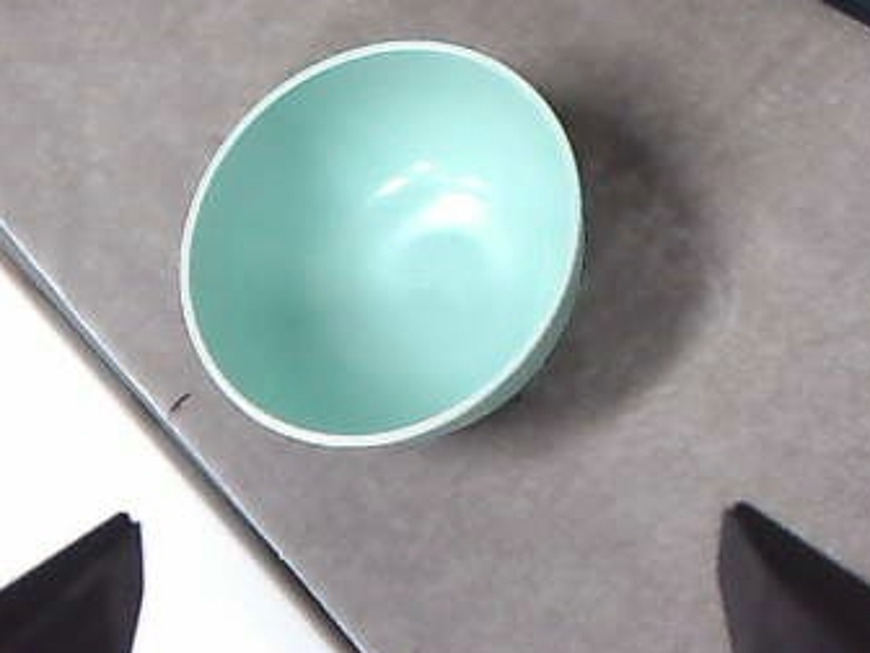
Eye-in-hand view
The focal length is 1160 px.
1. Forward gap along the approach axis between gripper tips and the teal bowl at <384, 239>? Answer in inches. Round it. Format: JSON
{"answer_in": 10}
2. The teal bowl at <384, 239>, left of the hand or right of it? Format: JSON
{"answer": "left"}
